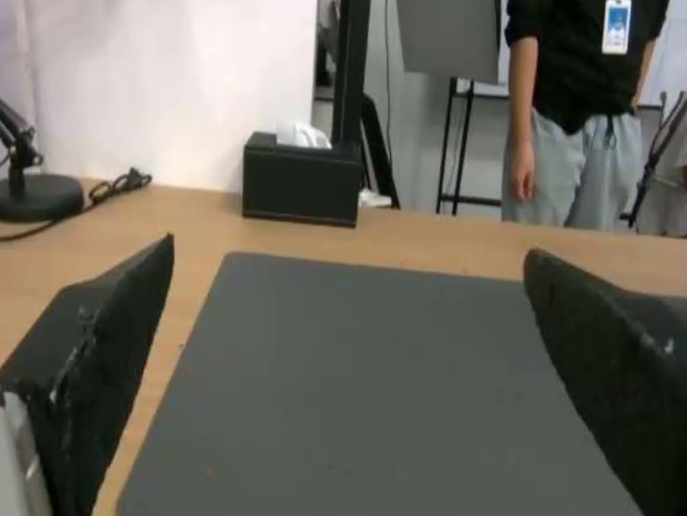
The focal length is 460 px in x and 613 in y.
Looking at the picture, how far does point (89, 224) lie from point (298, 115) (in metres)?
0.395

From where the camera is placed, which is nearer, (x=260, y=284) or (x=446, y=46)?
(x=260, y=284)

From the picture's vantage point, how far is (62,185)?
2.408 feet

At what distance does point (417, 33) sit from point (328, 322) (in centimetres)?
167.5

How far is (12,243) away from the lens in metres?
0.609

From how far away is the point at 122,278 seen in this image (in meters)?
0.101

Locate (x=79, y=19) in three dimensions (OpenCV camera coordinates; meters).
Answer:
(-0.487, -0.331, 0.801)

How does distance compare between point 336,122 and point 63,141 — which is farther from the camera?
point 336,122

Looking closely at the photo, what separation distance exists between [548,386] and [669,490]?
1.373 ft

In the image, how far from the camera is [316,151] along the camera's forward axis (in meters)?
0.762

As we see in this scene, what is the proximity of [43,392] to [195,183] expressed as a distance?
0.857 m

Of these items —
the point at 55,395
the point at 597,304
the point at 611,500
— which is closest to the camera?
the point at 55,395

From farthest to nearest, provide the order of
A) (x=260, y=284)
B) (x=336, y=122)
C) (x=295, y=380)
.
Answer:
(x=336, y=122) > (x=260, y=284) > (x=295, y=380)

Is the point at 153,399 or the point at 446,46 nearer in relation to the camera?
the point at 153,399

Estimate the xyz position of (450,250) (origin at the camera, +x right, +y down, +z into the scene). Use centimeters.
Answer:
(17.1, -1.0, 74.6)

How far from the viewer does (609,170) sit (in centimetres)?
157.5

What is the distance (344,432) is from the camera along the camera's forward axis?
387 mm

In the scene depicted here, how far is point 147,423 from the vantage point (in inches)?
14.73

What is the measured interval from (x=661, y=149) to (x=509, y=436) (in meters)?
2.207

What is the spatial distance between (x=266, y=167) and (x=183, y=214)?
156 millimetres

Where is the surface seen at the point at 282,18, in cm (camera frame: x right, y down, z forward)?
(-11.1, -32.6, 81.4)

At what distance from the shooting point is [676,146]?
2.053 metres

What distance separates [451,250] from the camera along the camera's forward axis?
29.67 inches
